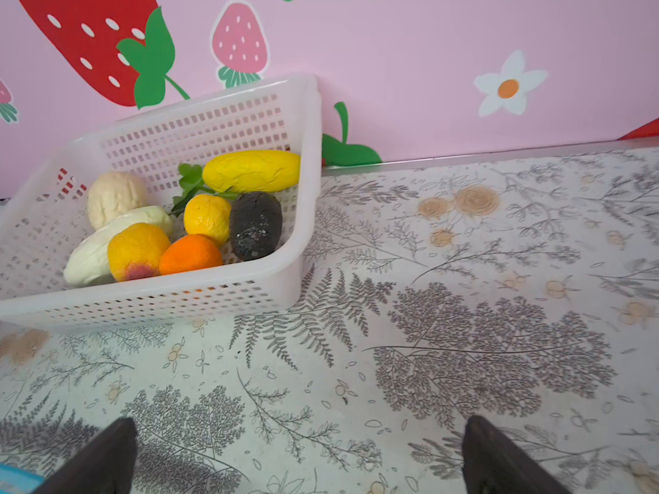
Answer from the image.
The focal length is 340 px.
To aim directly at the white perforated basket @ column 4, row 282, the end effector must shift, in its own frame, down.
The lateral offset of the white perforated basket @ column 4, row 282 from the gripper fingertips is 287 millimeters left.
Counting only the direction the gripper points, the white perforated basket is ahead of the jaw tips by 220 millimeters.
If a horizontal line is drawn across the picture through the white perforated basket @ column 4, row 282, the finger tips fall below it.
